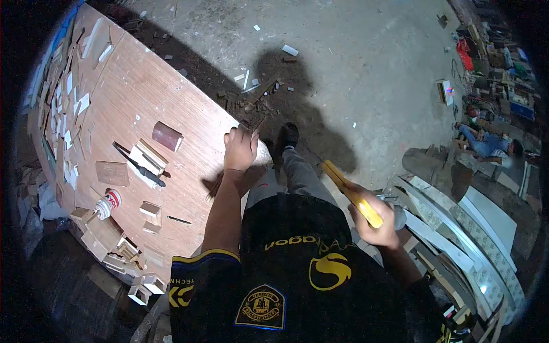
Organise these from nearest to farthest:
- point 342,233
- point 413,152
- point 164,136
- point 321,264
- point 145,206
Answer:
point 321,264, point 342,233, point 164,136, point 145,206, point 413,152

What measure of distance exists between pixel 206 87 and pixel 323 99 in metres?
0.88

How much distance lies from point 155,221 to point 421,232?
231.2 centimetres

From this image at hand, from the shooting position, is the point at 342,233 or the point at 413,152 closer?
the point at 342,233

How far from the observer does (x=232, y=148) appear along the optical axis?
0.47 meters

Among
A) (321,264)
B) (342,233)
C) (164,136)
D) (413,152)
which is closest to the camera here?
(321,264)

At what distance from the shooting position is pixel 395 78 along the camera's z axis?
1.20m

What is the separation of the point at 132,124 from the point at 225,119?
1.160 feet

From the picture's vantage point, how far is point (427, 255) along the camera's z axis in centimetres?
135.0

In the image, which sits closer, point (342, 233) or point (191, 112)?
point (342, 233)

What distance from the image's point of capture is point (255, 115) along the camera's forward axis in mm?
1161

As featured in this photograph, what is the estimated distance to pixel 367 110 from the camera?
50.74 inches

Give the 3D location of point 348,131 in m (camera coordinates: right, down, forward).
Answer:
(0.535, -0.377, 1.357)

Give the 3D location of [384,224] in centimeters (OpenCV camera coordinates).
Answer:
(16.7, 7.8, 25.1)

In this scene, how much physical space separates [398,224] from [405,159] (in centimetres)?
72.2

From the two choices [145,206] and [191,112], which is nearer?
[191,112]

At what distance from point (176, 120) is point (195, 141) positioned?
0.312ft

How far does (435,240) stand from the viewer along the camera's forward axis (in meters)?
1.33

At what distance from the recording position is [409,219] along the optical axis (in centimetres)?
165.0

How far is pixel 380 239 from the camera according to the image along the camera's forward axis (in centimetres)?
26.0

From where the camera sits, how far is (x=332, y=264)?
26.0 cm

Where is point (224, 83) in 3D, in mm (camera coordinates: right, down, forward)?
(-418, -667, 1063)

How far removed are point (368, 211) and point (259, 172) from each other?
1.247ft
